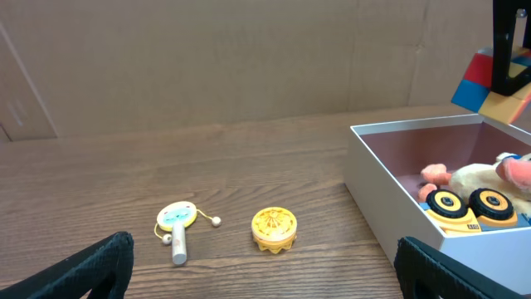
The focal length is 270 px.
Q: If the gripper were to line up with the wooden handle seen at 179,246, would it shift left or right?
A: left
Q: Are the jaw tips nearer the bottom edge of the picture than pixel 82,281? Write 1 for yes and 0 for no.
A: 0
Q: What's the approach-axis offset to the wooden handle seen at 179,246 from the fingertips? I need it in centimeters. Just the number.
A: 14.4
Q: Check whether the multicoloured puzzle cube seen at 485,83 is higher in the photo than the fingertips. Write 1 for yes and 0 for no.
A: 1
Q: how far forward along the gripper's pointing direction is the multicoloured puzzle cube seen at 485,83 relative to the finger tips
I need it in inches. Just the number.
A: 6.4
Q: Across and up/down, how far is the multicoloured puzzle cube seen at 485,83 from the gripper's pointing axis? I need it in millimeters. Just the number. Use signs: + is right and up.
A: 192, 23
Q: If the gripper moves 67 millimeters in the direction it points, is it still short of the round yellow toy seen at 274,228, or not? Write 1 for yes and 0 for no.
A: 1
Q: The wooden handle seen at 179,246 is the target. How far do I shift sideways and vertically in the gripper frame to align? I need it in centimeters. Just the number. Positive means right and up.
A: -9.3, -14.8
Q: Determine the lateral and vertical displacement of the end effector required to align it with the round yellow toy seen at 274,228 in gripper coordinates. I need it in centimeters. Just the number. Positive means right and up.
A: 0.9, -13.7
